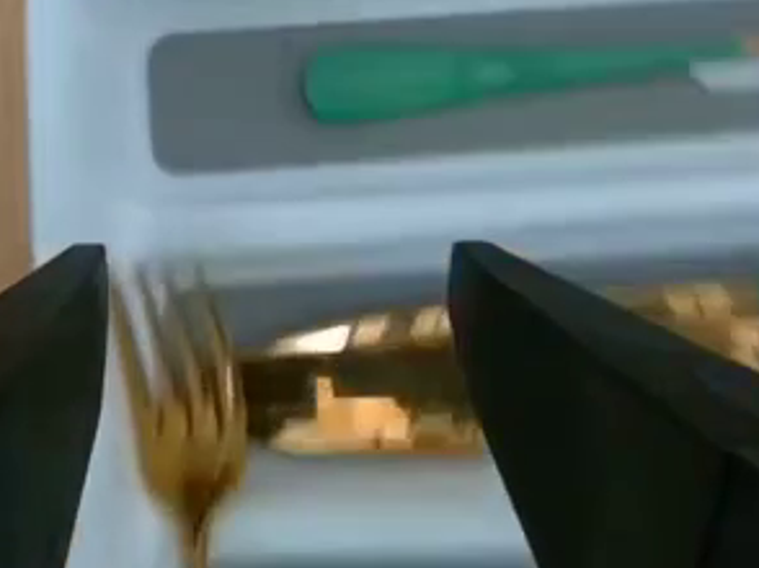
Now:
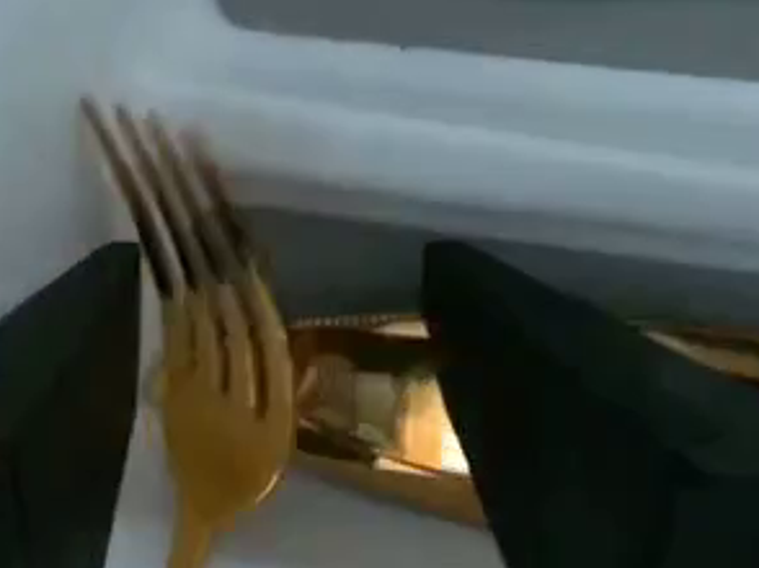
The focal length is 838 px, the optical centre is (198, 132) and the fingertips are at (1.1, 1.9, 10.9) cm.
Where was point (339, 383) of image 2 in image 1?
[278, 382]
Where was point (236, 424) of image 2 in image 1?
[203, 452]
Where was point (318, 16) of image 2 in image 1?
[219, 158]
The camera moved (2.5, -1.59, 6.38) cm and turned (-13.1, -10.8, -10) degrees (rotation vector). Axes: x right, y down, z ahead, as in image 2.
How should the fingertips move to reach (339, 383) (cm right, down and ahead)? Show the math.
Match in image 1: (278, 382)
Lens distortion: small
Without the rotation = (278, 382) rotated by (13.1, 10.8, 10) degrees = (407, 212)
Shift in y = 212 - 383 = -171 px
Pixels from centre = 212 - 132 = 80 px
Depth = (focal length × move down - pixels from centre × move ahead) / shift = (838 × (-1.59) - 80 × 6.38) / (-171) = (-1332.42 - 510.4) / (-171) = -1842.82 / (-171) = 10.8 cm
Right of the camera = (x - centre x) × depth / focal length = (339 - 198) × 10.8 / 838 = 1.8 cm
Down from the camera = (y - centre y) × depth / focal length = (383 - 132) × 10.8 / 838 = 3.2 cm
From the fingertips = (right, down, depth) - fingertips = (1.8, 3.2, 10.8) - (1.1, 1.9, 10.9) = (0.7, 1.3, -0.1) cm
Between the fingers? maybe
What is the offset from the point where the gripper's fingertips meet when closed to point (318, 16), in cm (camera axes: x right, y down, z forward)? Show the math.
Match in image 1: (219, 158)
Lens distortion: small
Without the rotation = (219, 158) rotated by (13.1, 10.8, 10) degrees = (394, -19)
Shift in x = 394 - 318 = 76 px
Pixels from centre = 394 - 198 = 196 px
Depth = (focal length × move right - pixels from centre × move ahead) / shift = (838 × 2.5 - 196 × 6.38) / 76 = (2095 - 1250.48) / 76 = 844.52 / 76 = 11.1 cm
Right of the camera = (x - centre x) × depth / focal length = (318 - 198) × 11.1 / 838 = 1.6 cm
Down from the camera = (y - centre y) × depth / focal length = (16 - 132) × 11.1 / 838 = -1.5 cm
From the fingertips = (right, down, depth) - fingertips = (1.6, -1.5, 11.1) - (1.1, 1.9, 10.9) = (0.5, -3.4, 0.2) cm
Between the fingers? no
